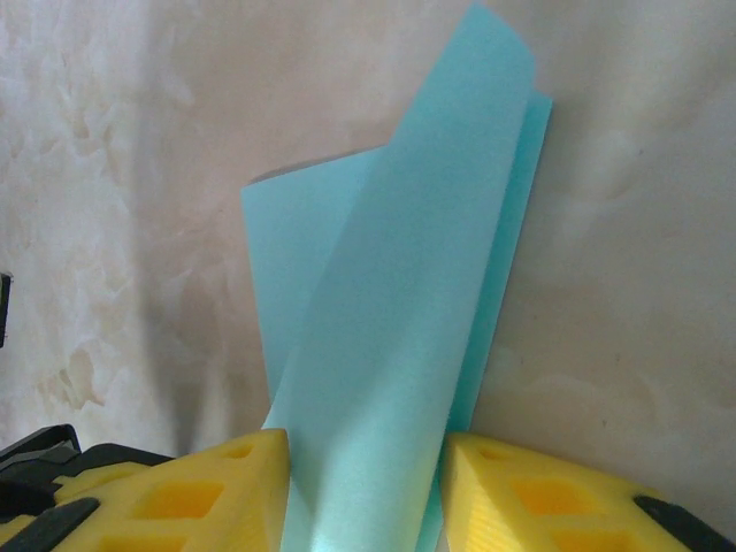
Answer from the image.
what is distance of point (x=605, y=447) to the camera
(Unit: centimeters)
approximately 7.5 cm
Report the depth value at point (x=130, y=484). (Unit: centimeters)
approximately 6.8 cm
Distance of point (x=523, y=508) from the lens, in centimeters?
approximately 6.2 cm
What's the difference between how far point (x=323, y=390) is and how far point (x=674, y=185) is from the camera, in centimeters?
approximately 3.6 cm
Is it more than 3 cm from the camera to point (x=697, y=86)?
yes
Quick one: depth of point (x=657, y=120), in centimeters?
approximately 6.6 cm
